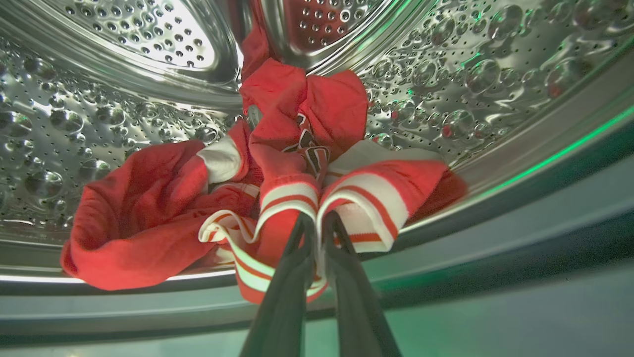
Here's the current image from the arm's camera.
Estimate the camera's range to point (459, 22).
226mm.
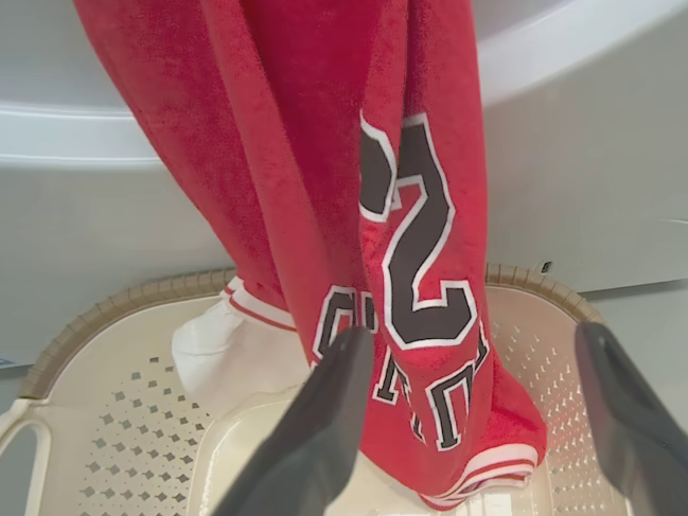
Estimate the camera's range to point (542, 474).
301mm.
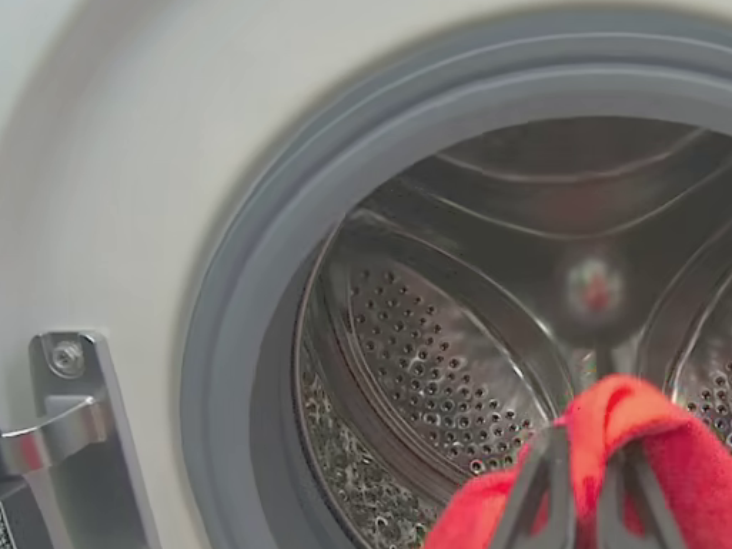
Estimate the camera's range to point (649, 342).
537mm.
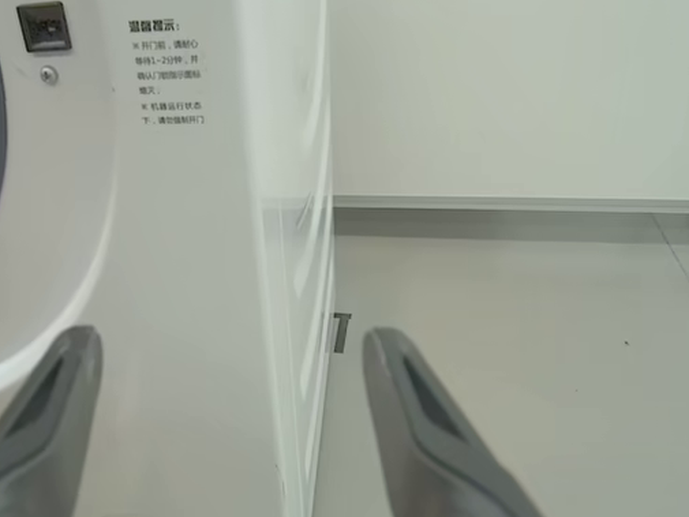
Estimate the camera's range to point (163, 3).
275mm.
